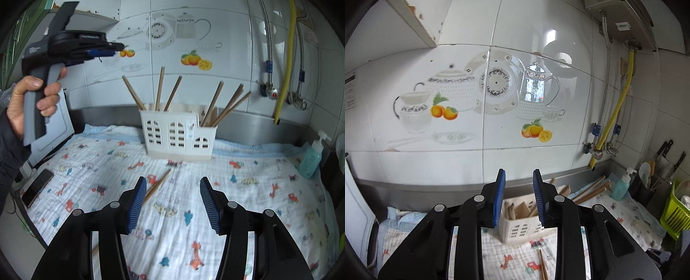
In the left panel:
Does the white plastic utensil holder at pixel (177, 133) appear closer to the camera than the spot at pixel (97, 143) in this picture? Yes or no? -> yes
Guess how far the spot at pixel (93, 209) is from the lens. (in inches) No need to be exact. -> 9
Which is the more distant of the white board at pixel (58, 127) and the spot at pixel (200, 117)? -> white board at pixel (58, 127)
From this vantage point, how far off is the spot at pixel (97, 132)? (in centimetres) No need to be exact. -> 52
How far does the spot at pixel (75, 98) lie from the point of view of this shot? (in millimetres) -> 519
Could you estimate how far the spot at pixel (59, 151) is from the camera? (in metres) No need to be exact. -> 0.42
